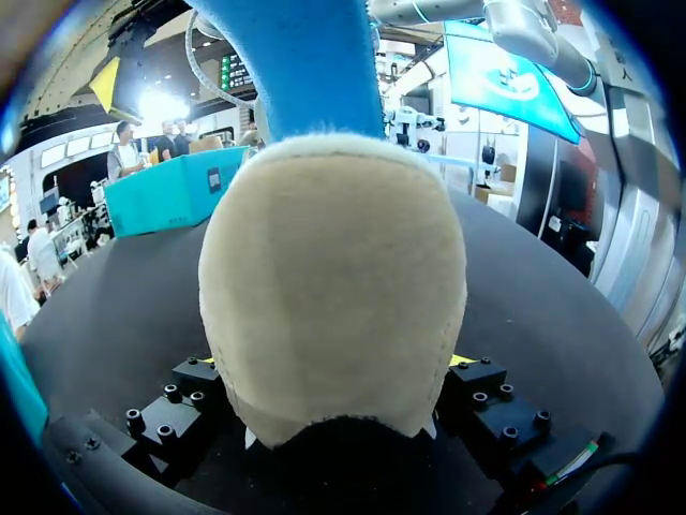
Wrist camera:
the camera and the sneaker seen at (333, 311) more than 2.2 cm apart? Format: JSON -> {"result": true}
Is the surface at (161, 229) nearer to the camera than the surface at (180, 328), or the other way round? Format: JSON -> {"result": "surface at (180, 328)"}
the surface at (223, 117) further than 800 cm from cam
Format: JSON -> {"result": false}
In this image, is the surface at (273, 300) over 8 cm away from the camera? Format: JSON -> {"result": false}
How far is it from the sneaker seen at (333, 311) over to the surface at (518, 346)? (Unit: centimeters) Format: JSON -> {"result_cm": 17.0}
